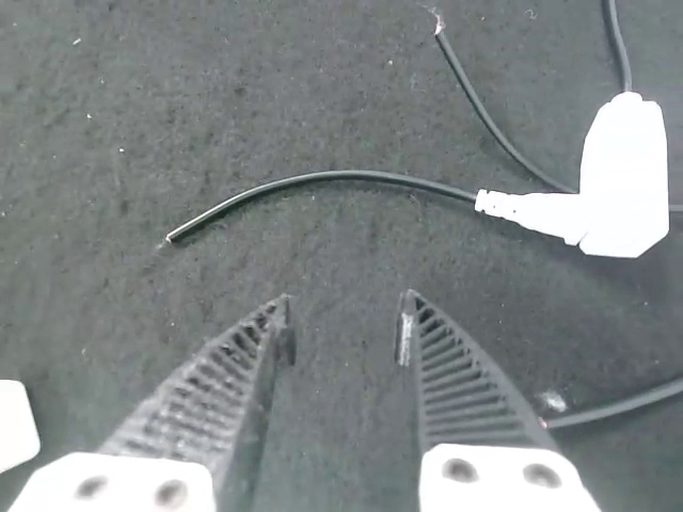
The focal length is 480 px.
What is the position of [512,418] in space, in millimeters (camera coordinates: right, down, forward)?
(33, 31, 89)

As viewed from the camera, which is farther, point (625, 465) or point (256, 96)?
point (256, 96)

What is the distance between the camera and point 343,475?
0.553 ft

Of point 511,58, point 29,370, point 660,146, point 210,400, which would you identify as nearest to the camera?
point 210,400

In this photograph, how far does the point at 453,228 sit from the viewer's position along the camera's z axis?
189mm

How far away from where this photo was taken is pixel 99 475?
7.3cm

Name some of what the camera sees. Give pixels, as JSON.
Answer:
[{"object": "cable", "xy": [321, 176]}]

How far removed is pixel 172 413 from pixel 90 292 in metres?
0.124

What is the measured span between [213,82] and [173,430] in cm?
16.8

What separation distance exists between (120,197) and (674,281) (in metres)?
0.217

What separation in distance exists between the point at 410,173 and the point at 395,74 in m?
0.046

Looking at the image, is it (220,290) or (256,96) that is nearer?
(220,290)

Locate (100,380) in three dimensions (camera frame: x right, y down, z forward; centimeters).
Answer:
(-8.8, 5.0, 18.3)

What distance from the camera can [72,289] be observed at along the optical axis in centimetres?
19.3

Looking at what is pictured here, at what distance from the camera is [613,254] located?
0.569ft

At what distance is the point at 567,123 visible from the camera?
7.76 inches

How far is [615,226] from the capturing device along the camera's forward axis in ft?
0.539

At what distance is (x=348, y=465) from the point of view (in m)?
0.169
